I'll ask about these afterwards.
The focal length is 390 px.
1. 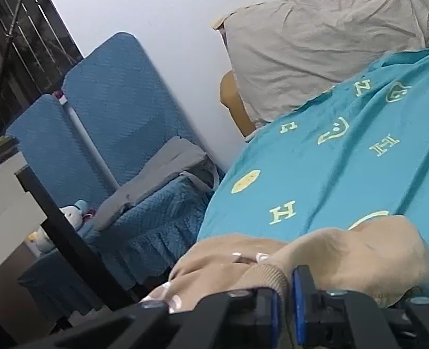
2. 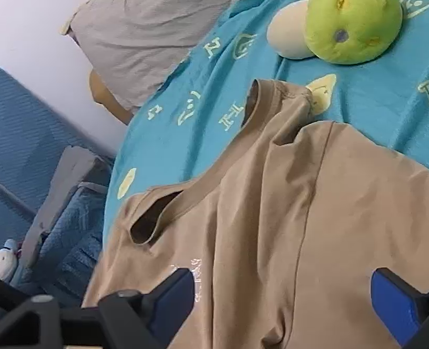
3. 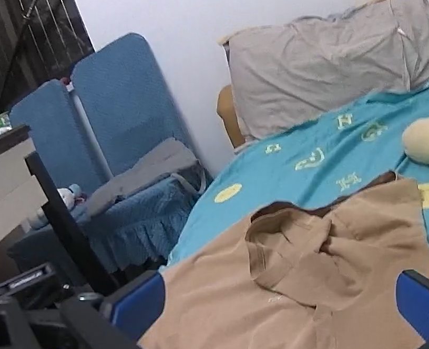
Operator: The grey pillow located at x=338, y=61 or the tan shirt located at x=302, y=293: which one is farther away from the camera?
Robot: The grey pillow
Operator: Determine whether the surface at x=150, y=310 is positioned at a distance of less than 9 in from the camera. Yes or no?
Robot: Yes
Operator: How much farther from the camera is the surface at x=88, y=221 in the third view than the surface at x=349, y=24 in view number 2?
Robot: 31.8 in
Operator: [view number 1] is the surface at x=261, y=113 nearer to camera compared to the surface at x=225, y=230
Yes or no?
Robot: No
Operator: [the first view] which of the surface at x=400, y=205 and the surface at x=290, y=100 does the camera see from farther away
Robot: The surface at x=290, y=100
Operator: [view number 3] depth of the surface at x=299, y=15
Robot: Roughly 47.8 in
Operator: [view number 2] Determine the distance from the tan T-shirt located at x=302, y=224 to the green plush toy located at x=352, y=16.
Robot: Roughly 9.7 in
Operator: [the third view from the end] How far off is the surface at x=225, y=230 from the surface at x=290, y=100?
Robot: Roughly 19.8 in
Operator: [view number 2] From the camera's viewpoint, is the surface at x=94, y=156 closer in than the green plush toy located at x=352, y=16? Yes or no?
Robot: No
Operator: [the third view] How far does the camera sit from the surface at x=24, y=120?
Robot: Roughly 63.4 in
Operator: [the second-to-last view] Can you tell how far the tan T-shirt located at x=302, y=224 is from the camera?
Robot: Roughly 11.6 in
